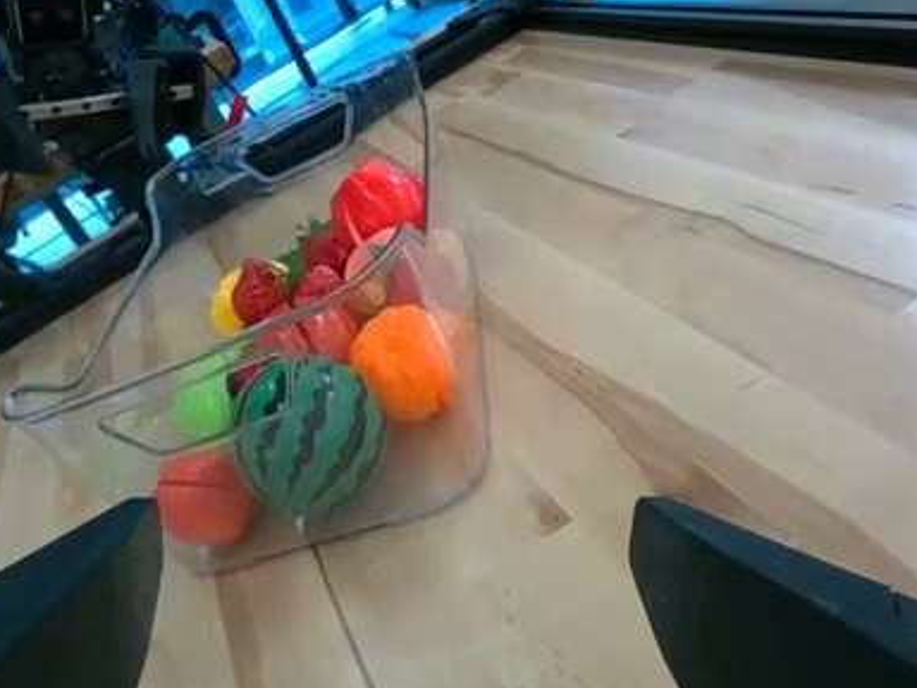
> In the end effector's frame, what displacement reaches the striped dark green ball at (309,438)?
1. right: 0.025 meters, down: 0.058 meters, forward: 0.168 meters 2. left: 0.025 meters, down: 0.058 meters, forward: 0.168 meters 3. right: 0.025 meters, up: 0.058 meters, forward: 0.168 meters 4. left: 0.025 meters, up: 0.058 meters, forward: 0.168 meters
2. left: 0.025 meters, down: 0.058 meters, forward: 0.168 meters
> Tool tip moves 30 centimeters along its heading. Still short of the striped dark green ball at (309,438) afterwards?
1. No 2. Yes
1. No
